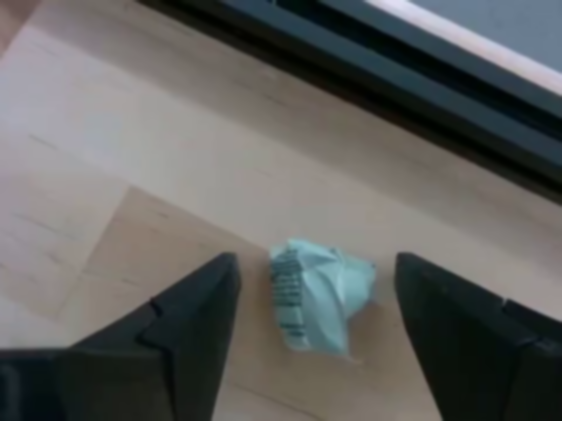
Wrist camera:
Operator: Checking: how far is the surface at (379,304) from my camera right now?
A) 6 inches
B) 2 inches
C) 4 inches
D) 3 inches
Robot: C)
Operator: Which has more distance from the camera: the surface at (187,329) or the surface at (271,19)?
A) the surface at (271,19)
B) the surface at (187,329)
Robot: A)
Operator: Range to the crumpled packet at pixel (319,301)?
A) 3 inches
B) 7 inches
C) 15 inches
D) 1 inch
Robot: A)
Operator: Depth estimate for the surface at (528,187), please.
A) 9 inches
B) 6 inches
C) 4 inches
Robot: C)
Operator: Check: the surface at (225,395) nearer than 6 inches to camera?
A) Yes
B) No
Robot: A)
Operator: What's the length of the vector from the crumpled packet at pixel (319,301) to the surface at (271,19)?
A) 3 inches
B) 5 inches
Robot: A)
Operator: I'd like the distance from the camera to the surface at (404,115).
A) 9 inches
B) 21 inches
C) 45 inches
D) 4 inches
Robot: D)
